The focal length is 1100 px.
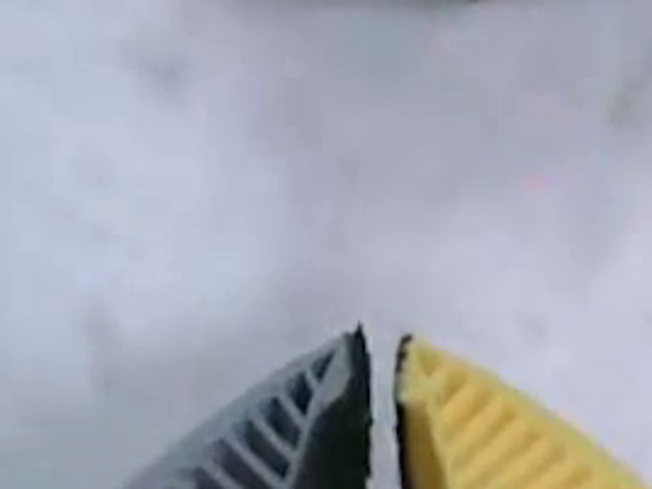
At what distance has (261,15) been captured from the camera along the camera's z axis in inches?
5.97

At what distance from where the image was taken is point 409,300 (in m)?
0.144

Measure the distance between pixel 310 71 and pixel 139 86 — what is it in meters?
0.024

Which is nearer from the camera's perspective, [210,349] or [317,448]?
[317,448]

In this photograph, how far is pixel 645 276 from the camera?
0.140 metres

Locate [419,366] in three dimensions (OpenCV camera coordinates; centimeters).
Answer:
(1.0, 1.3, 12.2)

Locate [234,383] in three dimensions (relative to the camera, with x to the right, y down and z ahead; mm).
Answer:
(-12, 18, 147)

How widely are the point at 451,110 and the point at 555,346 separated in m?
0.034

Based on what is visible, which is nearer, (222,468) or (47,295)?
(222,468)

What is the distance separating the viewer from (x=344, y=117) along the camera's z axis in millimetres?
148

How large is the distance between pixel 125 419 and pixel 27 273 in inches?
0.93

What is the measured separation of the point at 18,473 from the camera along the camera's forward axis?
0.150 meters

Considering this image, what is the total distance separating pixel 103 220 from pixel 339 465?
2.19 inches

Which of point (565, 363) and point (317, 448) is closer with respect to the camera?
point (317, 448)

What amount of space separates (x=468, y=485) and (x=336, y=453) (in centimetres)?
1.6

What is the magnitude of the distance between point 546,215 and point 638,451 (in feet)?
0.105

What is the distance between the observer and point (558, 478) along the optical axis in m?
0.104

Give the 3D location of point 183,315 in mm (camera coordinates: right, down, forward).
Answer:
(-19, 9, 149)

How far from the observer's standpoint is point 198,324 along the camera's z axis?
5.85 inches

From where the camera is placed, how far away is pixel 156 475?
0.343ft

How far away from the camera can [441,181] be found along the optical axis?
145 mm
